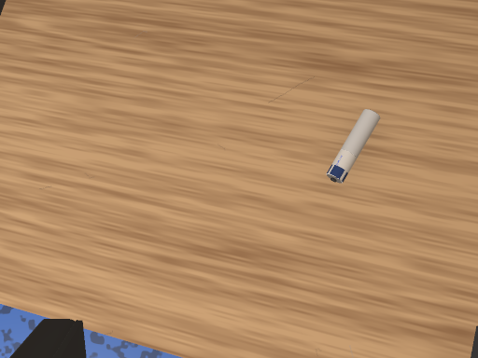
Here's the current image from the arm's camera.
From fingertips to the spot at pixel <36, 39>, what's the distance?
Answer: about 286 mm
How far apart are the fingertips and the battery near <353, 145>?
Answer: about 153 mm
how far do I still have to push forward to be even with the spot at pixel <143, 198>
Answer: about 157 mm
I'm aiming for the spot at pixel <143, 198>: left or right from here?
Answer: left
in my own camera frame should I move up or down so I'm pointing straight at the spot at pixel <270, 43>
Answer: up
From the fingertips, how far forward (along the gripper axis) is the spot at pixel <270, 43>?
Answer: about 193 mm
